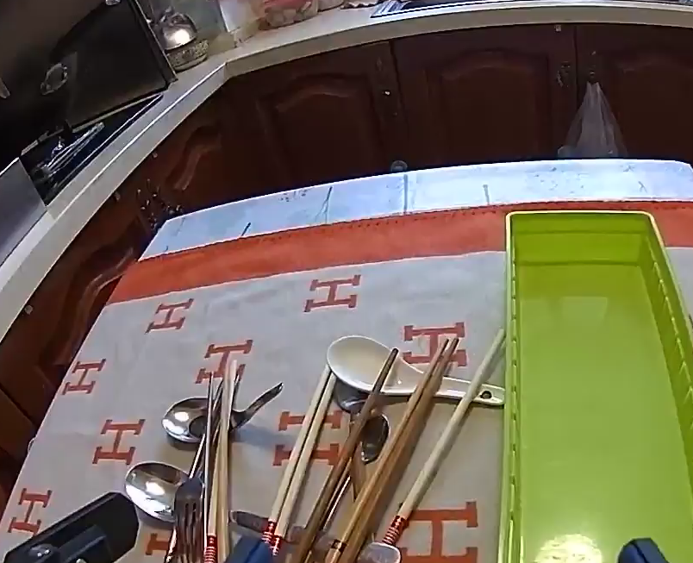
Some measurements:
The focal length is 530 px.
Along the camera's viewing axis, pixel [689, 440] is 24.4 cm out.
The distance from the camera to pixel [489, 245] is 45.3 cm.
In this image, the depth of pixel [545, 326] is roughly 35.8 cm.
